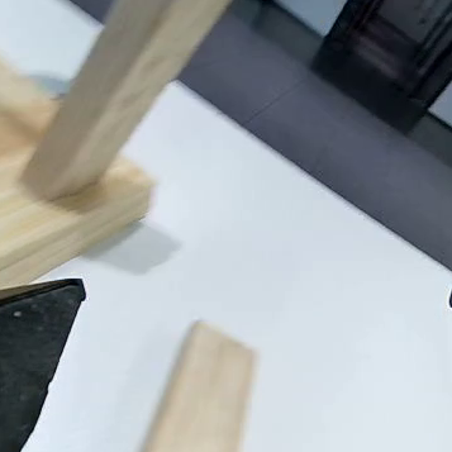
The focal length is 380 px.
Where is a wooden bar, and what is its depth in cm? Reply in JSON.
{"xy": [166, 9], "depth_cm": 13.4}
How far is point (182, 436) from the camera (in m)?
0.147
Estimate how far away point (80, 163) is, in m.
0.181
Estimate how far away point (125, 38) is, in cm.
14.1
